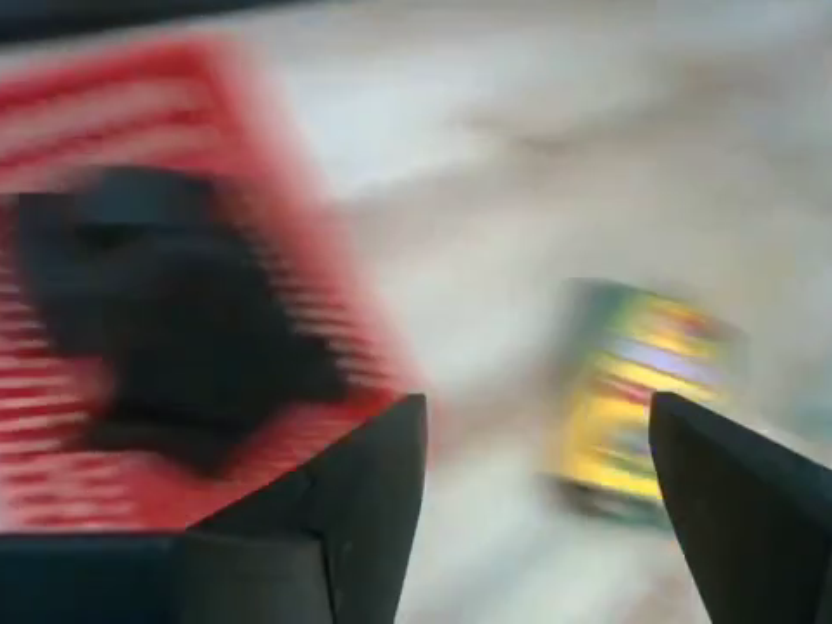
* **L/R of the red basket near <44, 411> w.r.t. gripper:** left
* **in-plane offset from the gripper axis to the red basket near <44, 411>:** left: 16.0 cm / down: 3.7 cm
